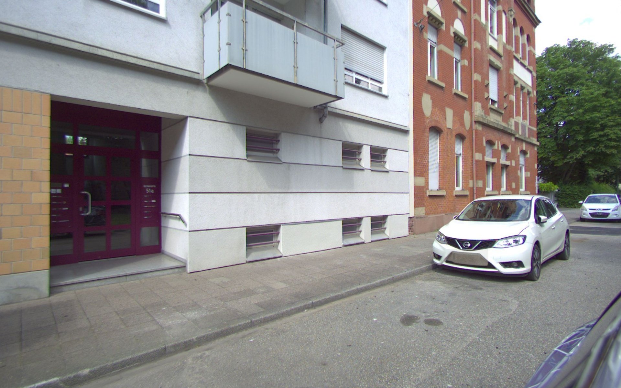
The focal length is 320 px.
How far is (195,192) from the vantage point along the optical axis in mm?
6009

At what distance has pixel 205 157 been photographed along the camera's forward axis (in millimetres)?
6168

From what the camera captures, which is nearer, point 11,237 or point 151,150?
point 11,237

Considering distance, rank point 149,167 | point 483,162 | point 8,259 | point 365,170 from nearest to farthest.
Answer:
point 8,259 → point 149,167 → point 365,170 → point 483,162

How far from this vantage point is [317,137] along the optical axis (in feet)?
26.7

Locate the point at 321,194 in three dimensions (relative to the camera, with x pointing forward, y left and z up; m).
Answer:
(8.18, -0.40, -0.11)

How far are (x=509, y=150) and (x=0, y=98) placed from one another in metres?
20.1

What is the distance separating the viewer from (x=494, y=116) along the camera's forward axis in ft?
52.0

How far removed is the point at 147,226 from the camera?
688 cm

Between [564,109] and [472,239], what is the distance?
135 ft

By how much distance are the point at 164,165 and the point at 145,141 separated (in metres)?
1.77

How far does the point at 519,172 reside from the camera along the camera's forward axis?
741 inches

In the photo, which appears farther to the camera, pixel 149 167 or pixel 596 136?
pixel 596 136

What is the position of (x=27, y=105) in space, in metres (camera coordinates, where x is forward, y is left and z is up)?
(4.44, 3.85, 1.12)

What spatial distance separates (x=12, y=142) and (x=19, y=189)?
0.62 m

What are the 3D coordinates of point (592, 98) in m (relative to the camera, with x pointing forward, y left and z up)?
(29.96, -26.71, 8.28)

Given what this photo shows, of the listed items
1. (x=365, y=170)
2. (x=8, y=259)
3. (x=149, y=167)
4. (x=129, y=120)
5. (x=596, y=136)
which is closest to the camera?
(x=8, y=259)

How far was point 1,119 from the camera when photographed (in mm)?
4266

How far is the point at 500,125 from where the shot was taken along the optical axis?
16.0 meters

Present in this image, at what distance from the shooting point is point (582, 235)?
37.2 feet

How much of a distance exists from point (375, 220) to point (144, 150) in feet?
21.7

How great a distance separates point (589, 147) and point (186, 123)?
38.6 metres

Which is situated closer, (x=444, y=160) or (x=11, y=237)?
(x=11, y=237)
